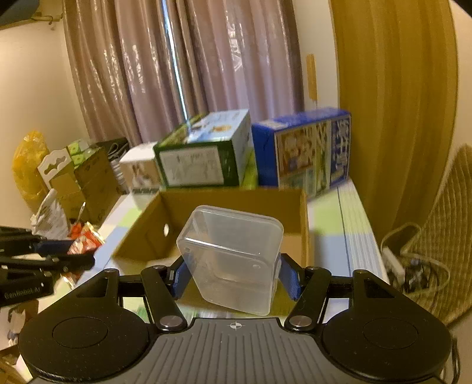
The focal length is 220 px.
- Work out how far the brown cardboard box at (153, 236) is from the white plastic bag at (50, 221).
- Roughly 1006 millimetres
